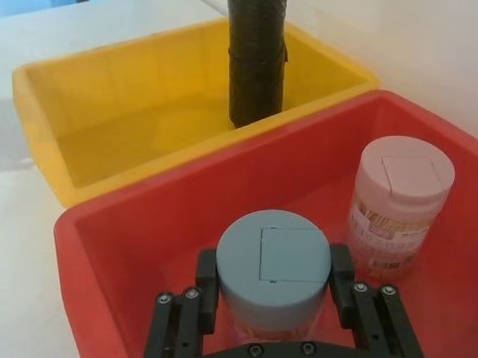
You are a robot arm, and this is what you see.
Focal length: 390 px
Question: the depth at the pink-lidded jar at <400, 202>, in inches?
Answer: Estimated at 7.7 in.

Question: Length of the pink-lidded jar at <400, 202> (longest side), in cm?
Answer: around 8.2 cm

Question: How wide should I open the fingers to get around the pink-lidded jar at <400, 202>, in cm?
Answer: Around 4.5 cm across.

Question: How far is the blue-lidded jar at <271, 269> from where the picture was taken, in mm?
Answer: The blue-lidded jar at <271, 269> sits about 163 mm away.

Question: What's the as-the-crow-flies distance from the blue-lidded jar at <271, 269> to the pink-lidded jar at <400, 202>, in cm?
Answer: approx 7.8 cm

